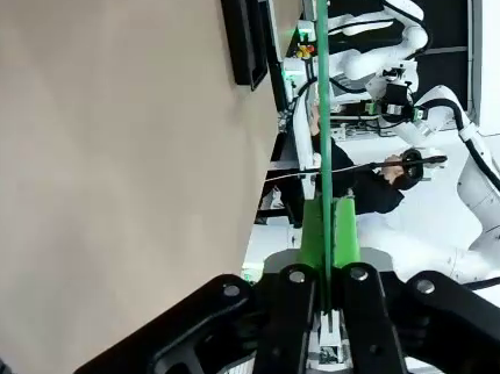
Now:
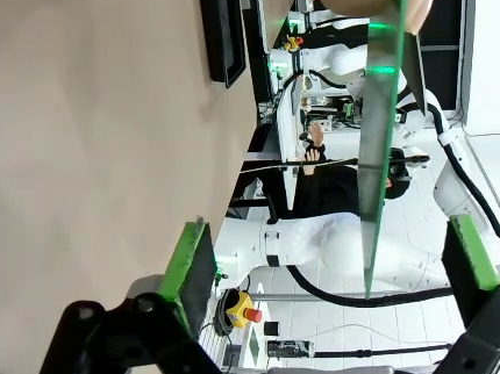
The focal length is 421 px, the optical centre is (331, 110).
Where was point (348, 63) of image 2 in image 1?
[361, 67]
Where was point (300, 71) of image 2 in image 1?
[314, 78]
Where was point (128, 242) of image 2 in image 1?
[168, 244]
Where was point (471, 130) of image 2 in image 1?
[484, 130]
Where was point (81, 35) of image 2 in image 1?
[116, 34]
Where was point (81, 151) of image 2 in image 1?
[121, 150]
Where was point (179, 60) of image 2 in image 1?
[206, 64]
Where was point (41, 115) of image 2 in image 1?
[81, 112]
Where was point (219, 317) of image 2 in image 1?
hidden
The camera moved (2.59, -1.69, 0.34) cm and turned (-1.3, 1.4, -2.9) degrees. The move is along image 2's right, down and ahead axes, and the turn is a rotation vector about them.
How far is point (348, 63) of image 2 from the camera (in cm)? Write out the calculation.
Match in image 1: (361, 67)
Lens distortion: small
With the camera's turn undone = (361, 67) rotated by (1.3, -1.4, 2.9) degrees = (353, 59)
Parallax in x = 353 - 348 = 5 px, too small to triangulate
Estimated depth ~ 190.5 cm
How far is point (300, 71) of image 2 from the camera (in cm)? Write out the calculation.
Match in image 1: (314, 78)
Lens distortion: small
With the camera's turn undone = (314, 78) rotated by (1.3, -1.4, 2.9) degrees = (306, 67)
Parallax in x = 306 - 300 = 6 px, too small to triangulate
Estimated depth ~ 195.0 cm
